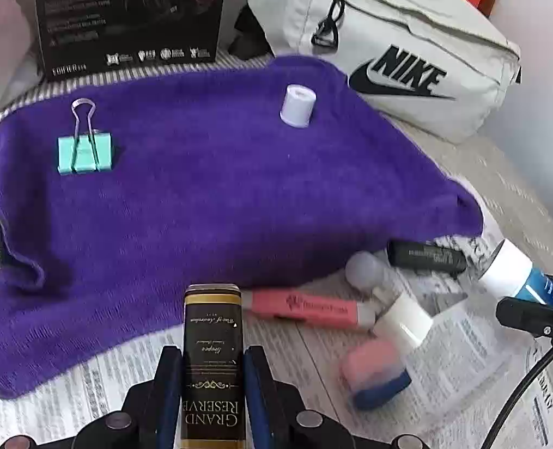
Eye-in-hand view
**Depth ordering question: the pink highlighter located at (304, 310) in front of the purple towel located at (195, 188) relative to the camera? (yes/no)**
Yes

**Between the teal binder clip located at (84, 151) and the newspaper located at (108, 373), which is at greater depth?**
teal binder clip

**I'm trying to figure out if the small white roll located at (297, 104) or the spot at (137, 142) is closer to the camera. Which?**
spot at (137, 142)

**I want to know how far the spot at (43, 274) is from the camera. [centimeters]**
13.8

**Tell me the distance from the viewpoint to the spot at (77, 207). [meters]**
0.196

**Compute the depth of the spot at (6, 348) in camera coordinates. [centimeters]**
10.6

